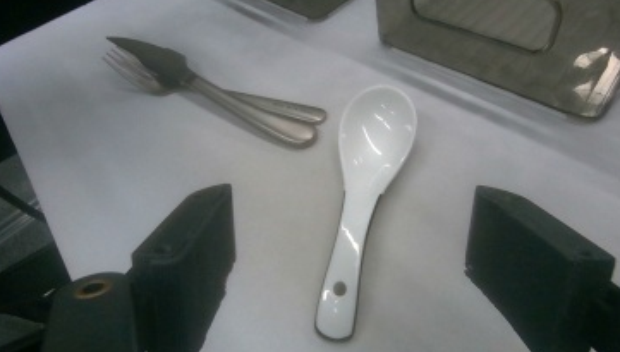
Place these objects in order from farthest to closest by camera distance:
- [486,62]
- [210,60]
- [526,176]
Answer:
1. [210,60]
2. [486,62]
3. [526,176]

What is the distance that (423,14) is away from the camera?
225mm

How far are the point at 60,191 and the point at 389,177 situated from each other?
0.215 m

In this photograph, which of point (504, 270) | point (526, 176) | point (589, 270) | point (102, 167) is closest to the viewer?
point (589, 270)

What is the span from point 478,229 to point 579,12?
131 millimetres

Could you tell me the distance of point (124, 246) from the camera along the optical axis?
210 millimetres

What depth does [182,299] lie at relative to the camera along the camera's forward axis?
0.067 meters

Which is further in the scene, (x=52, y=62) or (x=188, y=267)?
(x=52, y=62)

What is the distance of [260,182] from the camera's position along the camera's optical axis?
0.217 m

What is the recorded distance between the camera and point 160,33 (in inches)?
13.92

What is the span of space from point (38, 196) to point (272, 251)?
0.578 feet

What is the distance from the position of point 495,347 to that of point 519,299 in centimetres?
7.8

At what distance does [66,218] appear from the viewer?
0.765 feet

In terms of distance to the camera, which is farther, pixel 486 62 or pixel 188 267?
pixel 486 62

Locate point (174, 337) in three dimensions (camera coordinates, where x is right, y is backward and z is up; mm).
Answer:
(-25, -69, -30)

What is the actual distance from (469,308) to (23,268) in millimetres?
443

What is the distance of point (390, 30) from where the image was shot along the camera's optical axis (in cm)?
25.5

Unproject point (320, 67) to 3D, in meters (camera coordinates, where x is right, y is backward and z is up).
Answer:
(0.008, -0.272, 0.078)

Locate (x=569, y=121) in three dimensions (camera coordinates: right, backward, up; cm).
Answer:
(14.0, -19.8, 3.0)

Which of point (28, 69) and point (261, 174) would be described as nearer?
point (261, 174)

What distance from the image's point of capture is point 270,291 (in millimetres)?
175

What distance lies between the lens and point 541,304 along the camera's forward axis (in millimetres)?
72

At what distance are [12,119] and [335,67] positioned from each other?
27.3 centimetres
